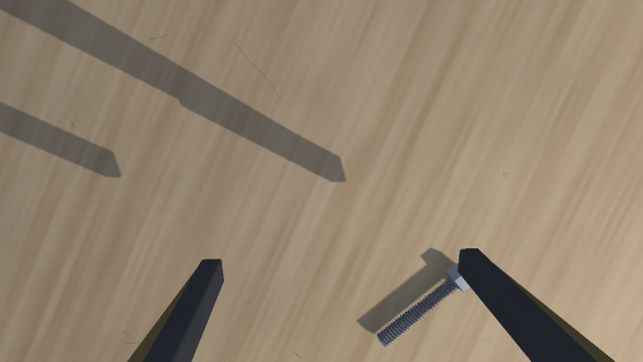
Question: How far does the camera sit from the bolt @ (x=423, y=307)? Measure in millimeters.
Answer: Around 130 mm

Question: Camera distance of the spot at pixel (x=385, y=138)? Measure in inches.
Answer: Around 5.3 in

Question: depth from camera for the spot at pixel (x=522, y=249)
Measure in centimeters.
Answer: Around 13.5 cm

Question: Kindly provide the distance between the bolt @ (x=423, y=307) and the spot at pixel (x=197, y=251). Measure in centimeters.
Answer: Around 9.4 cm

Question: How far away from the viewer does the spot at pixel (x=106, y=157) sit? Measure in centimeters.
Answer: Around 13.6 cm

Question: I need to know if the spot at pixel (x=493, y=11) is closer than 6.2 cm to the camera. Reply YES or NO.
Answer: NO

